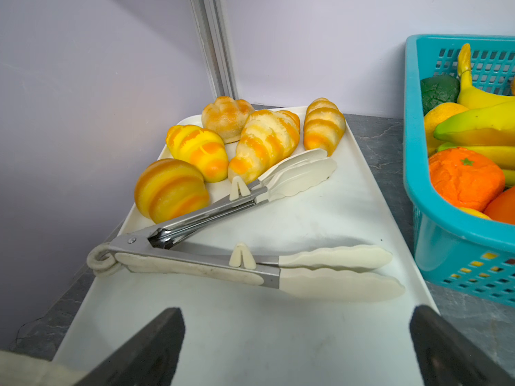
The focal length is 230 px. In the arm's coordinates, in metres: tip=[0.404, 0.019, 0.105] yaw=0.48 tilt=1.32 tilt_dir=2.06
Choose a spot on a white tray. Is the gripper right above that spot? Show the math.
White tray: pixel (268, 343)
Spot straight below the gripper: (294, 380)
Gap right in the image ≈ -0.019 m
Gap up in the image ≈ 0.020 m
Image right, in the arm's axes = (cos(yaw), sin(yaw)) = (cos(0.48), sin(0.48)) = (0.887, 0.462)
Image up, in the arm's axes = (-sin(yaw), cos(yaw)) = (-0.462, 0.887)
Move = gap right * image right + gap up * image up = -0.019 * (0.887, 0.462) + 0.020 * (-0.462, 0.887) = (-0.026, 0.009) m
Target = tip + move = (0.404, 0.019) + (-0.026, 0.009) = (0.378, 0.028) m
Distance to move = sqrt((-0.026)^2 + 0.009^2) = 0.028 m
Lined up (within 0.02 m)? 0.028 >= 0.02, so no
